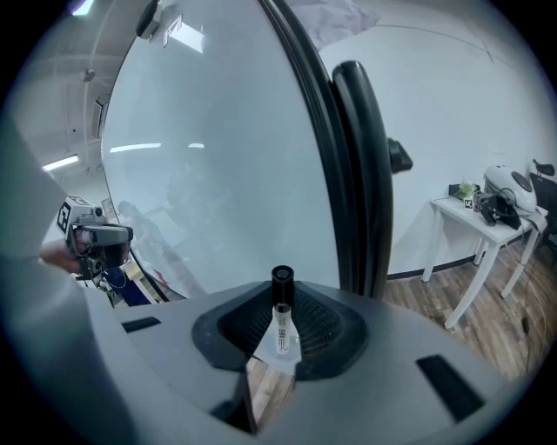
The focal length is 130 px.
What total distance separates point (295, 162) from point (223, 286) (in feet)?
0.731

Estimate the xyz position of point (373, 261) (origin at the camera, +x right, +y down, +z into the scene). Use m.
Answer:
(0.071, 0.032, 0.086)

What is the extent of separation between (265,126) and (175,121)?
0.414 ft

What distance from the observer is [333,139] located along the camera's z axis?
0.071m

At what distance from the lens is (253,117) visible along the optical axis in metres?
0.087

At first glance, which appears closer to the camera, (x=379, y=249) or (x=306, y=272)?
(x=379, y=249)

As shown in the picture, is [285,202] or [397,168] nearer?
[397,168]

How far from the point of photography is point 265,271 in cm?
15.0

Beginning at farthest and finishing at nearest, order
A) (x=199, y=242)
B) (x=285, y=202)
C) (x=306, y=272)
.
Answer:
(x=199, y=242)
(x=306, y=272)
(x=285, y=202)

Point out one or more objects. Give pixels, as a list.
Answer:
- marker [281,323]

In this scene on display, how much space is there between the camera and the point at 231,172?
114 millimetres

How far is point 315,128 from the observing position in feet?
0.244

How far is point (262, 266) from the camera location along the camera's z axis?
0.483ft

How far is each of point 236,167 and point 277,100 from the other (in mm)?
64

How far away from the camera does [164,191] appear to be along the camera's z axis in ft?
0.541

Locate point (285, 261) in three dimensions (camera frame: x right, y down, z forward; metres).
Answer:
(0.004, 0.043, 0.133)

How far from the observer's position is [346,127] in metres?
0.063

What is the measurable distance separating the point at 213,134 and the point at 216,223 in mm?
97
